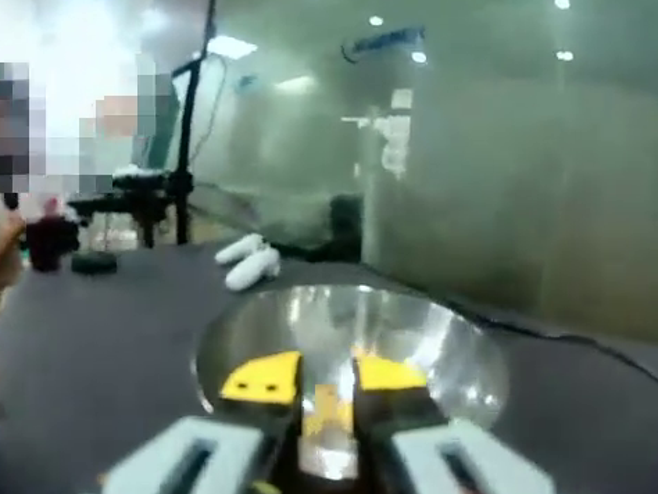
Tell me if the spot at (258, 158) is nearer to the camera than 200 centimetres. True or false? true
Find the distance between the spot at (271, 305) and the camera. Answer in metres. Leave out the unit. 0.244
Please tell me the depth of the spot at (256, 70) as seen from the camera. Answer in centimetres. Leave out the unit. 91.2
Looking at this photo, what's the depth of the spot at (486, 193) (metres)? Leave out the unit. 0.467
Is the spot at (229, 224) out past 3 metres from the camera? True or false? false
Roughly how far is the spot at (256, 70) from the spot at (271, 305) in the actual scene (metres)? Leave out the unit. 0.994
